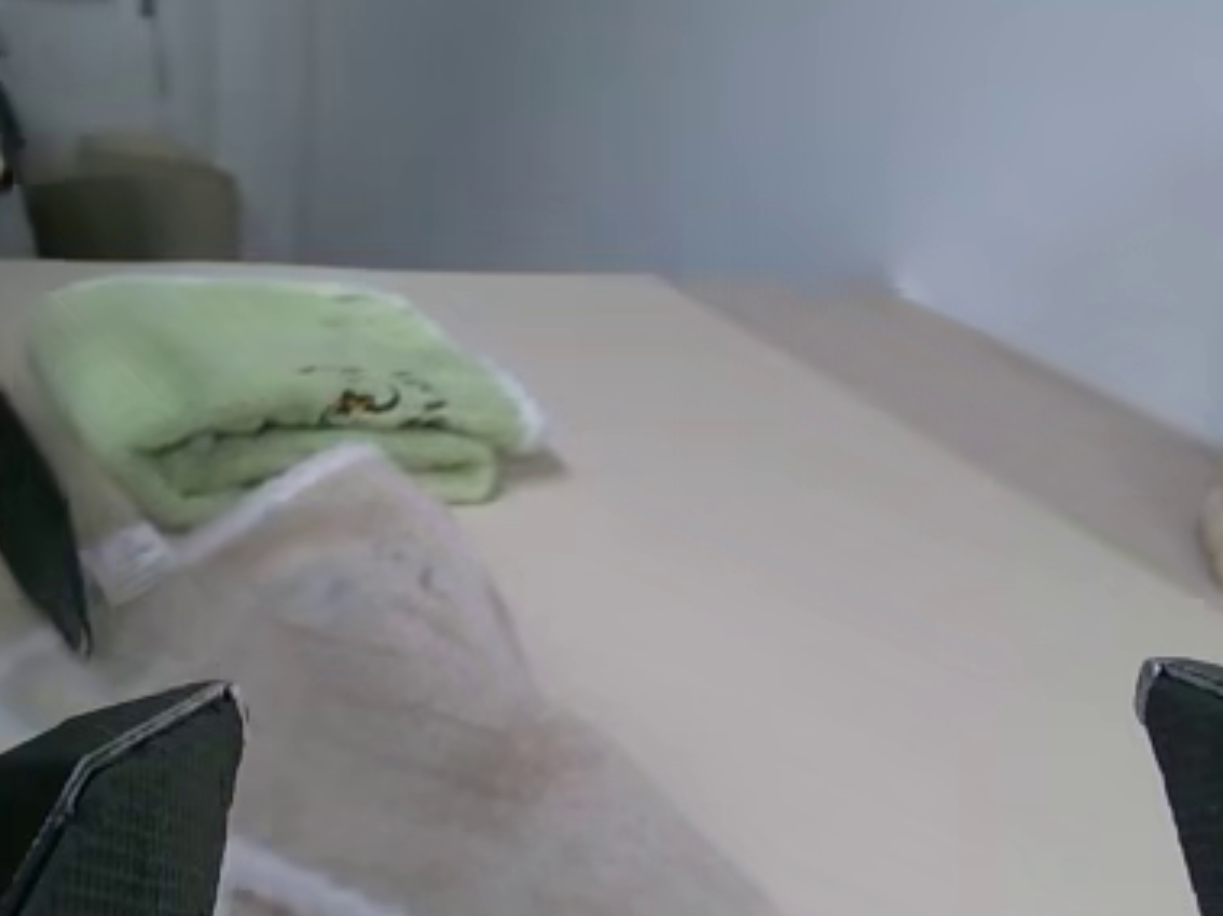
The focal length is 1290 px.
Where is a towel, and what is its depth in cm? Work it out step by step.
Pixel: (198, 383)
Endpoints: (59, 404), (535, 404)
Span in pixels = 535 - 59 = 476 px
Physical span ≈ 16.4 cm
Depth = focal length · physical span / span in pixels = 1290 · 16.4 / 476 = 44.4 cm
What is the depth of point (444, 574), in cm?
40.2
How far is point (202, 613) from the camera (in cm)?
36.1
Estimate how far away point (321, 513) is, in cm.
41.9
